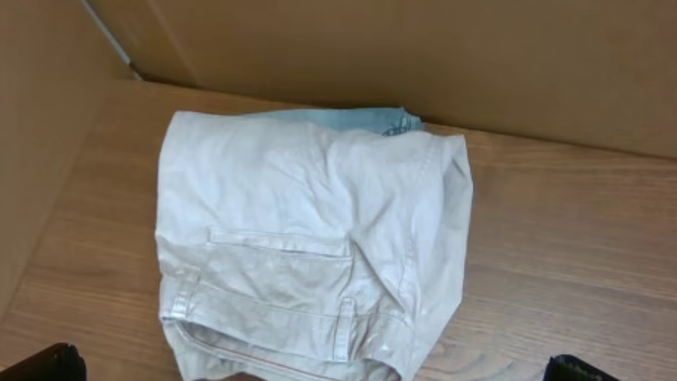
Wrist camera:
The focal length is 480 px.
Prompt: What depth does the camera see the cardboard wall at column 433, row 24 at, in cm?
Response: 43.6

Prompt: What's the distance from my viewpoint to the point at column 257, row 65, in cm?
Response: 56.6

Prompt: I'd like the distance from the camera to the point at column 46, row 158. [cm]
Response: 54.7

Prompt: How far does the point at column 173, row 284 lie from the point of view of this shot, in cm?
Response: 39.3

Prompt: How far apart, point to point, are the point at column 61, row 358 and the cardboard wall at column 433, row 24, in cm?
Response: 41.7

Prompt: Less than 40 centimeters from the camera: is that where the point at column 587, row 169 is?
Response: no

